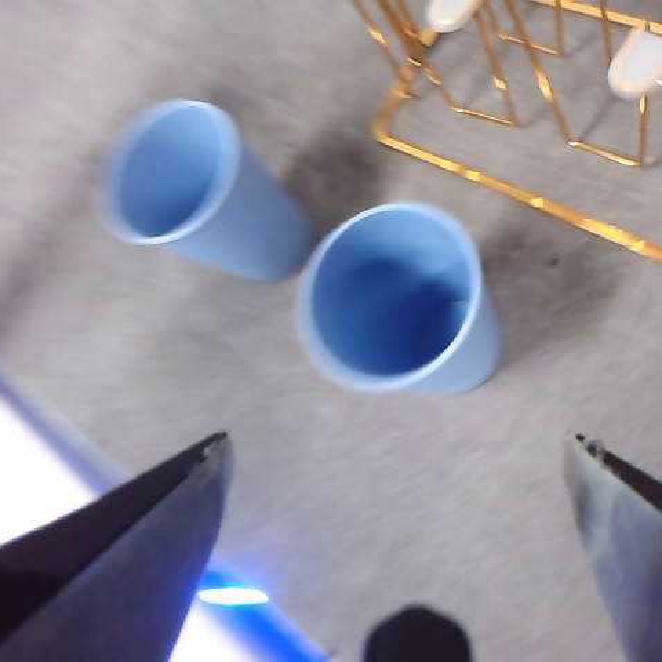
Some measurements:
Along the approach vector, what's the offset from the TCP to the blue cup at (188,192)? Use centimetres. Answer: approx. 28.4 cm
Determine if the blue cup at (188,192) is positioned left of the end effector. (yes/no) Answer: yes
